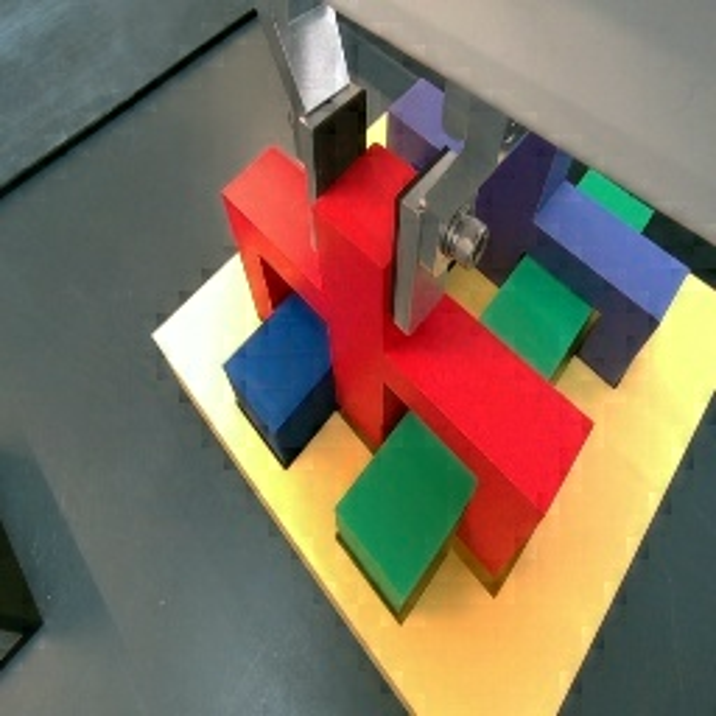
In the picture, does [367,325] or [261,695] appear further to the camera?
[261,695]

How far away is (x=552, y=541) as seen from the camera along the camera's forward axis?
19.0 cm

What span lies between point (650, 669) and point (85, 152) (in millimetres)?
488

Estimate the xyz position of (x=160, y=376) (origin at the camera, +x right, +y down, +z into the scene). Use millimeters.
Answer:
(-127, 9, 291)

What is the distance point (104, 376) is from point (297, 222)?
190 mm

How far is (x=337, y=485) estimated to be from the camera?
20.3 cm

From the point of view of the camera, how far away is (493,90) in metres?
0.07

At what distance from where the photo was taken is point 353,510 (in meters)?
0.16

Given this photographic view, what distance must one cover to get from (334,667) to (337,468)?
0.267 feet

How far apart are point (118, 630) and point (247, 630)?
2.76 inches

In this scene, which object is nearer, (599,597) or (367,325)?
(367,325)

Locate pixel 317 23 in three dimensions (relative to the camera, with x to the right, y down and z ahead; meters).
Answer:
(-0.009, -0.071, 0.122)

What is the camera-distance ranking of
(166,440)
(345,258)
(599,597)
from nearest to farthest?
(345,258)
(599,597)
(166,440)

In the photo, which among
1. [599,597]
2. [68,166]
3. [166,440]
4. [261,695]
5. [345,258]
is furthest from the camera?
[68,166]

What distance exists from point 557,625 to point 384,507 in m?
0.08

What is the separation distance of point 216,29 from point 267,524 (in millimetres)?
372

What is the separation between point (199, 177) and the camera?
361 millimetres

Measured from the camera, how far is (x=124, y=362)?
0.972ft

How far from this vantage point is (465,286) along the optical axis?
0.801ft

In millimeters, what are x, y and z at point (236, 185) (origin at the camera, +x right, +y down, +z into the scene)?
(-50, -57, 191)

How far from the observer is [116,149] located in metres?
0.38

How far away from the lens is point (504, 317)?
0.20 metres

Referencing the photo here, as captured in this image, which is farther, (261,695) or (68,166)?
(68,166)
